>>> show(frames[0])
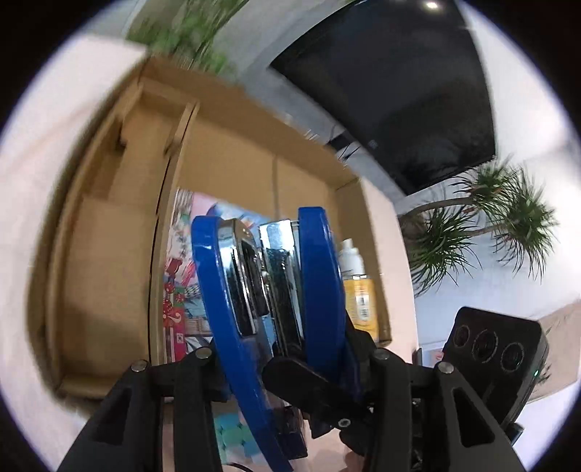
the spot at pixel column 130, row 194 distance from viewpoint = 141mm.
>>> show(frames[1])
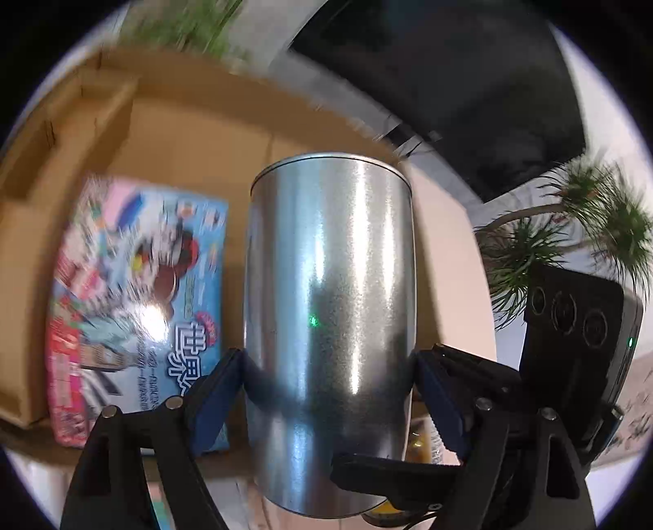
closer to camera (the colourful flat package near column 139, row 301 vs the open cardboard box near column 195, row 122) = The colourful flat package.
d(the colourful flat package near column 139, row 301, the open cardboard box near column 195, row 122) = 203mm.
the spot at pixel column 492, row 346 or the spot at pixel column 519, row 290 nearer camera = The spot at pixel column 492, row 346.
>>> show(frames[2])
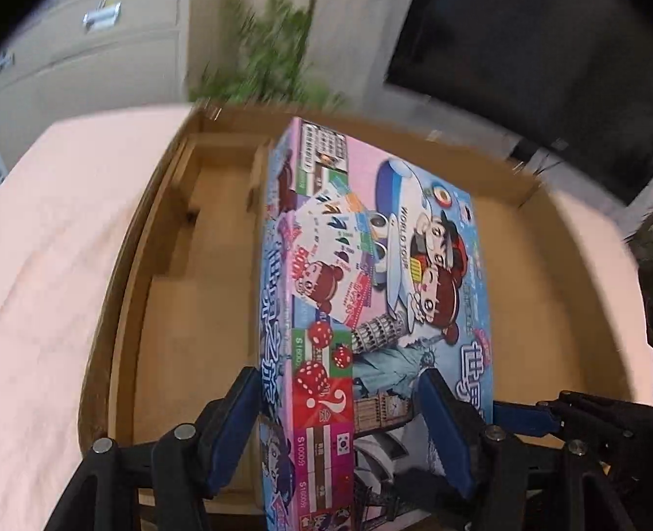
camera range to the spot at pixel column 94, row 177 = 268mm.
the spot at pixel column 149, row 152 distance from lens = 303mm.
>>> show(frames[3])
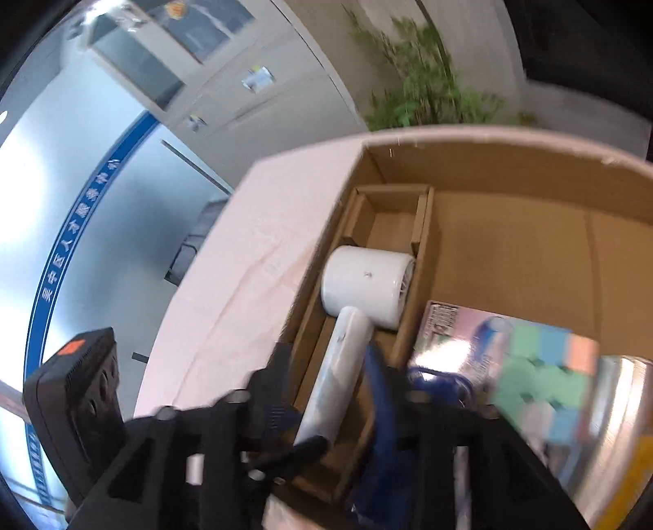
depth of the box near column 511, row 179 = 177mm.
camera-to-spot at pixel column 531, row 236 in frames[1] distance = 920mm.
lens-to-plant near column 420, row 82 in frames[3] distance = 486mm.
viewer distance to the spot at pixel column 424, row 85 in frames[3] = 486mm.
